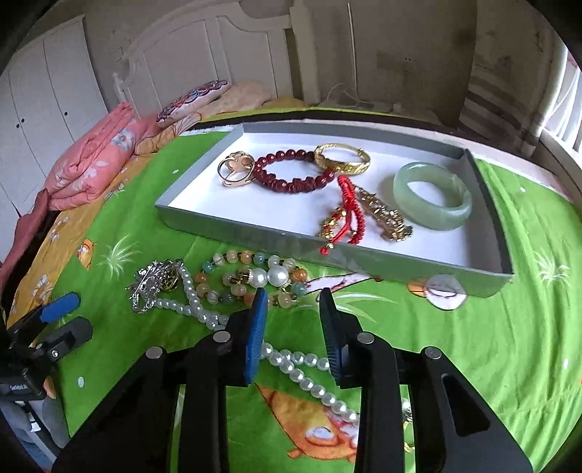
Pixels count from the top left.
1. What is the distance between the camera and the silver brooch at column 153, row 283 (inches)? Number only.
5.9
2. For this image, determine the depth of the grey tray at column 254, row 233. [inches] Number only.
5.9
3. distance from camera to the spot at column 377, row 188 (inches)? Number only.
7.8
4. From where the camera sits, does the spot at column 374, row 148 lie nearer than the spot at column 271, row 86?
Yes
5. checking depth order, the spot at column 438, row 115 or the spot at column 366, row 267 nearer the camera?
spot at column 366, row 267
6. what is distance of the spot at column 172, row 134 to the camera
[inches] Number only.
29.5
